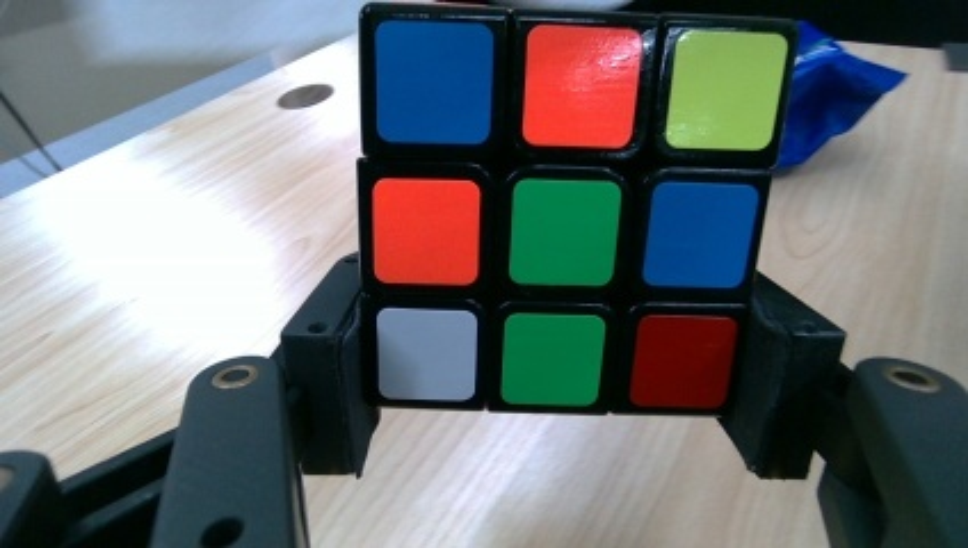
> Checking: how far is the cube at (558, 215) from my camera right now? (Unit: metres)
About 0.078 m
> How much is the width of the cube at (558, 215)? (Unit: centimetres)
About 1.7 cm
